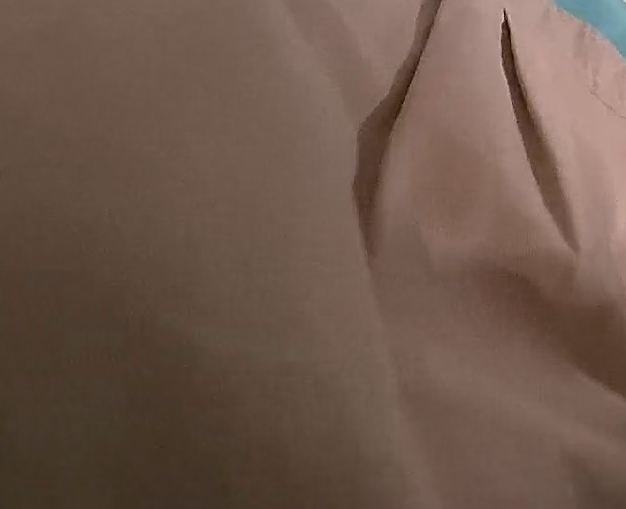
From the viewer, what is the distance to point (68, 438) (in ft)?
0.229

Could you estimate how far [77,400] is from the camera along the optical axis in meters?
0.071

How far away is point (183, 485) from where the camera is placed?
0.235ft

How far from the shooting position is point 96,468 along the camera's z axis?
70mm

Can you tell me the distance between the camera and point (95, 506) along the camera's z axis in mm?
68
